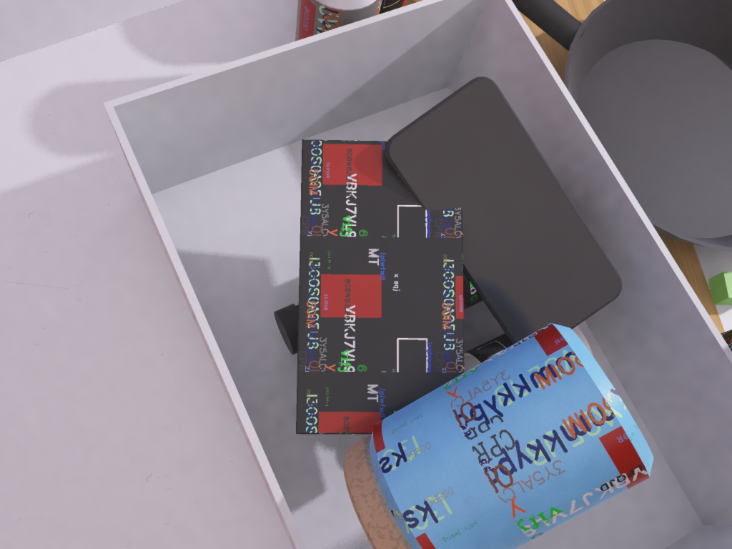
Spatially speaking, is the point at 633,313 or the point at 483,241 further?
the point at 633,313

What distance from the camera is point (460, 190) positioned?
1.269ft

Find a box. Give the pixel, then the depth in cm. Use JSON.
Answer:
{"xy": [372, 291], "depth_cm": 38.0}

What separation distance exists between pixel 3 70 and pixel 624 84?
49.1 centimetres

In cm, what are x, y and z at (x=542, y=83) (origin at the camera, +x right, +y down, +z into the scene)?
(11.3, -12.2, 44.4)

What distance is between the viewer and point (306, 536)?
436mm

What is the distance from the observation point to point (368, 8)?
1.379 feet

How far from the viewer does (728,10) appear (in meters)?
0.584

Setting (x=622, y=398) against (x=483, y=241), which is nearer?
(x=483, y=241)

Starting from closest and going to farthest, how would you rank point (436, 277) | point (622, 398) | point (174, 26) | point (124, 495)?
point (436, 277) → point (124, 495) → point (622, 398) → point (174, 26)

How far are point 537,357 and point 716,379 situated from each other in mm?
163

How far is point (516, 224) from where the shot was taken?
1.284ft

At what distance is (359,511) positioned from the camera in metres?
0.306

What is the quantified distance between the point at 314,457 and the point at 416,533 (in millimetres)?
166

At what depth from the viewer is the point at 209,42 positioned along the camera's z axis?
1.785 feet

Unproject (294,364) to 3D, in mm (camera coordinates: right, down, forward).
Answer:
(-48, 61, 469)

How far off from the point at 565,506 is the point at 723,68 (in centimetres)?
47.2

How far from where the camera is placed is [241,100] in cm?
43.7
